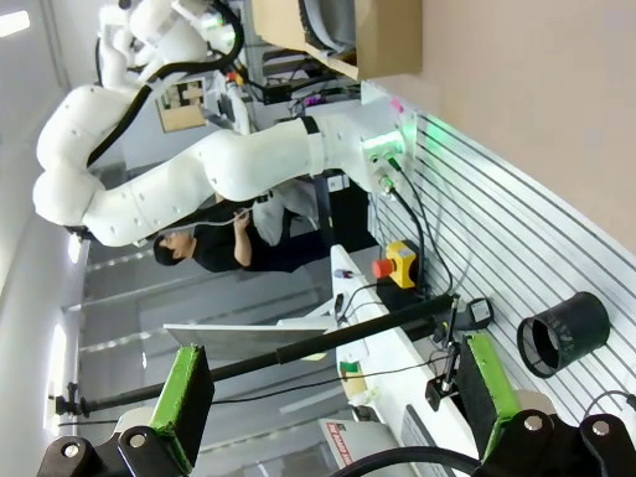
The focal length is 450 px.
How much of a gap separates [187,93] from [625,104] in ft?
10.935

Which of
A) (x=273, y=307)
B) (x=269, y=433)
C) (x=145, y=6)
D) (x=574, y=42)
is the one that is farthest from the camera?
(x=273, y=307)

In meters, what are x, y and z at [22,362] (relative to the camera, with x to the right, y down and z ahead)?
(-1.939, 0.821, 2.453)

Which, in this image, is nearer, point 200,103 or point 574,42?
point 574,42

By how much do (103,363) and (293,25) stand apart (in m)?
3.242

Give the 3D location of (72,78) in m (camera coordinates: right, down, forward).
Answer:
(-3.202, -2.099, 5.050)

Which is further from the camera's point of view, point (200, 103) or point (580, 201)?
point (200, 103)

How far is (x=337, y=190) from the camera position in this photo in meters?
2.322

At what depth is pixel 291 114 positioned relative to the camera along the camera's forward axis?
2564 mm

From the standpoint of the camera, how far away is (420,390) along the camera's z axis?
2.908 ft

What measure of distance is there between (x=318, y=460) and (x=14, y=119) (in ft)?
11.929

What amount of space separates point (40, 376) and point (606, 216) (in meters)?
3.303

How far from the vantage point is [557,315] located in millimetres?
484

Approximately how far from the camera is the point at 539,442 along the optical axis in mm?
83

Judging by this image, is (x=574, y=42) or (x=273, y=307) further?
(x=273, y=307)

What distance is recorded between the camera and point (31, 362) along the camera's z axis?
100.99 inches

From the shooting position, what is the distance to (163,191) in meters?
0.766

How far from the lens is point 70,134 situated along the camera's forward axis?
0.732 m

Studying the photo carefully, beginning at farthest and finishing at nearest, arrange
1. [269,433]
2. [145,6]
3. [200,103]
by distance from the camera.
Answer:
[200,103]
[269,433]
[145,6]

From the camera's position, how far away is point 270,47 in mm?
2180

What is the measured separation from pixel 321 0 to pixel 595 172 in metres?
0.423

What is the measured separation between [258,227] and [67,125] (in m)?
2.206

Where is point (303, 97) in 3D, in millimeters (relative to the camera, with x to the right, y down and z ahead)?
(-83, -806, 2493)
